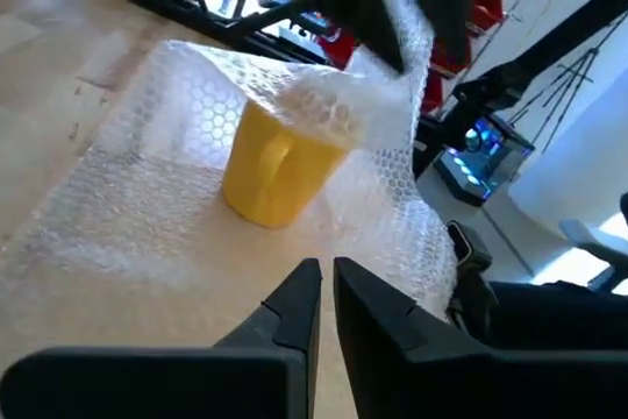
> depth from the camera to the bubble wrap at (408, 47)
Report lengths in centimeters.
21.0
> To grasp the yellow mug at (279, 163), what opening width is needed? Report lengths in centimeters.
7.2
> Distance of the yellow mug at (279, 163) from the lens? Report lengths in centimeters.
26.1
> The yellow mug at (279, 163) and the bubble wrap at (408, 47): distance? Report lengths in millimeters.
107
